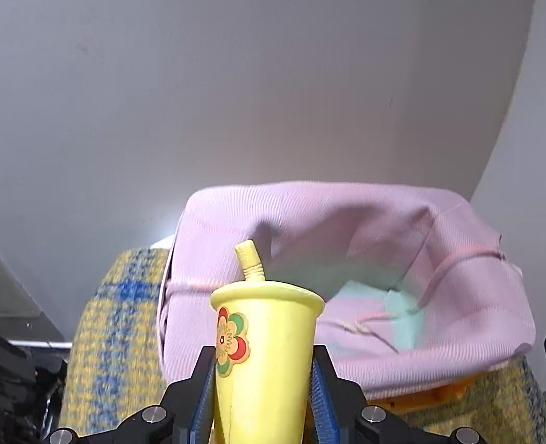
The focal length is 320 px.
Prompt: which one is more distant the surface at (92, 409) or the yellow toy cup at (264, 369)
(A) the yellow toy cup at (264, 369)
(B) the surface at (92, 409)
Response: (B)

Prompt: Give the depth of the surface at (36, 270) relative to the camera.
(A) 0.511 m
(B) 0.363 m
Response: (A)

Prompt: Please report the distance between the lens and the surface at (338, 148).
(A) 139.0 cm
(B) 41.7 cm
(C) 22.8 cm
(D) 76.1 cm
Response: (B)

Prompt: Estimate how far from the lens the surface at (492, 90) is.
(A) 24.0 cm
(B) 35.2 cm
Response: (B)

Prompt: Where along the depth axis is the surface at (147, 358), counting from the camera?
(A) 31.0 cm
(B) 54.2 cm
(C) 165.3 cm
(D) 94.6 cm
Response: (A)

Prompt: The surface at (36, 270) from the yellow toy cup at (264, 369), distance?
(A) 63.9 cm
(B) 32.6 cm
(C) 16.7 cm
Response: (A)

